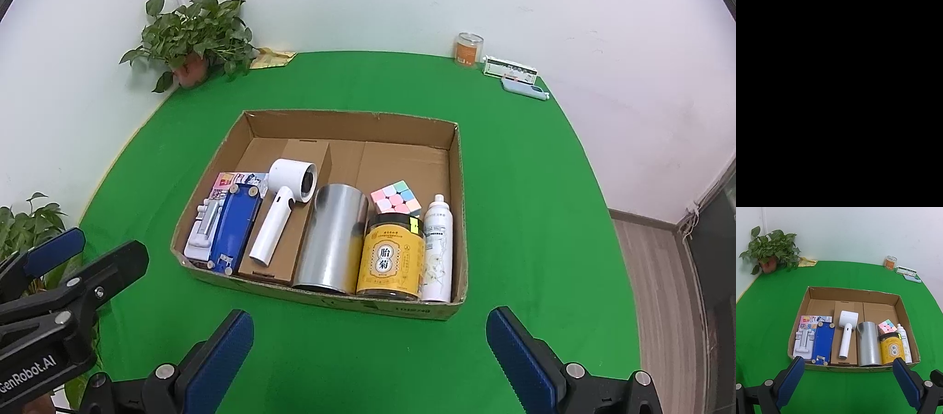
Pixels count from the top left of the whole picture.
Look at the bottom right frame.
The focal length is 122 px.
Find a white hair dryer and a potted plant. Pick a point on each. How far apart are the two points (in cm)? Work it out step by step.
White hair dryer: at (847, 331), depth ≈ 36.2 cm
Potted plant: at (772, 250), depth ≈ 55.7 cm
Difference across the image ≈ 66.9 cm
Depth difference = 55.7 − 36.2 = 19.5 cm
Straight-line distance = √(difference across the image² + depth difference²) = √(66.9² + 19.5²) = 69.7 cm
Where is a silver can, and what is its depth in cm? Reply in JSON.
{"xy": [868, 343], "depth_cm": 36.5}
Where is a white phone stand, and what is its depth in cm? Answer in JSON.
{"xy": [803, 343], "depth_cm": 38.5}
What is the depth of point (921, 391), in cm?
6.3
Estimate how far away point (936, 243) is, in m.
0.66
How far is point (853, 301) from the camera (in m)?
0.57
